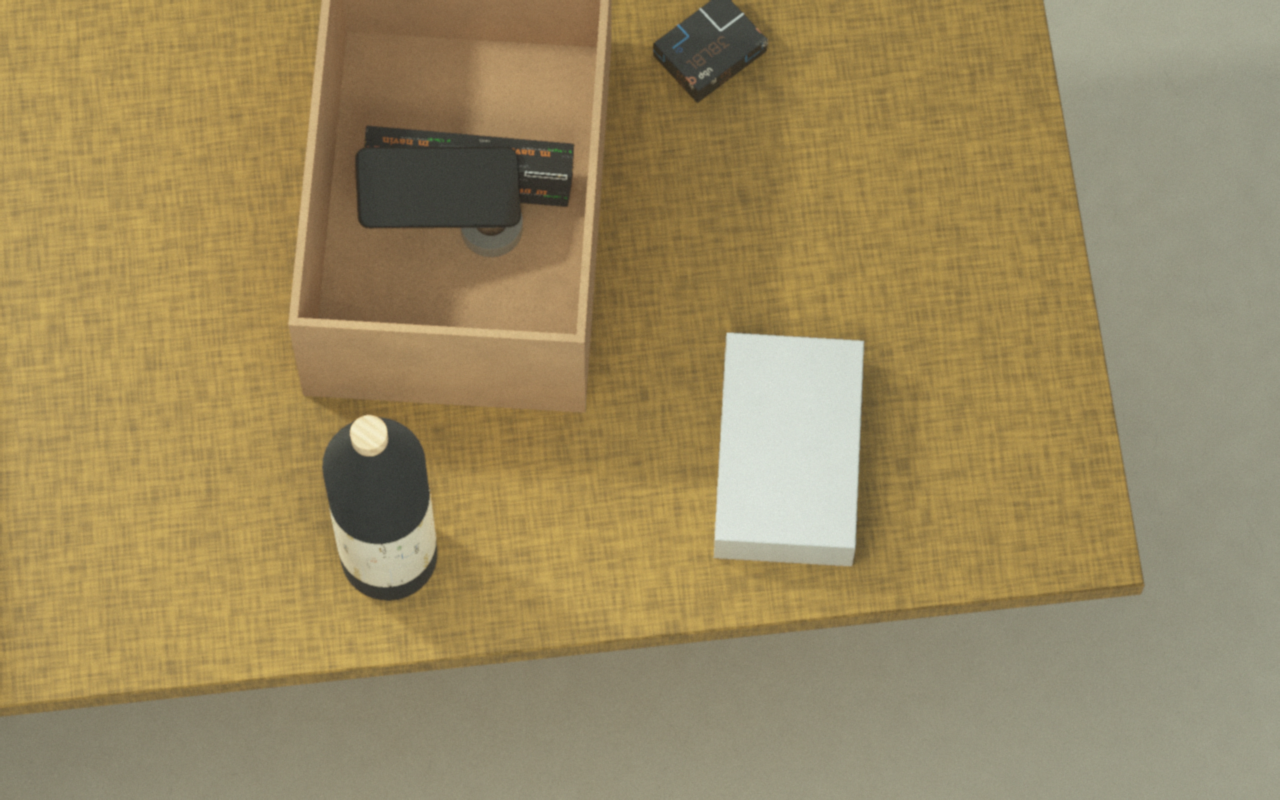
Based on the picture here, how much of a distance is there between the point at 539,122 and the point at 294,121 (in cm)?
23.2

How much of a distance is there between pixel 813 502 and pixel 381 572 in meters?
0.392

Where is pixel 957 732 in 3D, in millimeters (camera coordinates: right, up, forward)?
(339, -355, 3966)

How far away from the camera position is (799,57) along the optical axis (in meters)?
3.549

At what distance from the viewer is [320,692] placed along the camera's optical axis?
3.976 metres

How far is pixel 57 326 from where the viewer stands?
344.2 centimetres

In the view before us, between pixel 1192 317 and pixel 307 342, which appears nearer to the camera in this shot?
pixel 307 342

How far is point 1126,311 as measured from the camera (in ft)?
13.597

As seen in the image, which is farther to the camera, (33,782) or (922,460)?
(33,782)

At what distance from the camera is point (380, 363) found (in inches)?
131.19

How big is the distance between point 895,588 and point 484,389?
414mm

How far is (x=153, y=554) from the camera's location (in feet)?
11.028

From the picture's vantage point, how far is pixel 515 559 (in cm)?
336.3

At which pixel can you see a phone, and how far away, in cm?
[437,187], 339.9 cm

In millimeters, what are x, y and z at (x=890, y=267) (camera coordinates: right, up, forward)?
(234, 124, 3470)

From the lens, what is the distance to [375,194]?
11.087 feet

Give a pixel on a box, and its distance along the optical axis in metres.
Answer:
[709,48], 3.521 metres

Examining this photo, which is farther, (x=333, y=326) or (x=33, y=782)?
(x=33, y=782)

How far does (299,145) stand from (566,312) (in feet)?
1.003
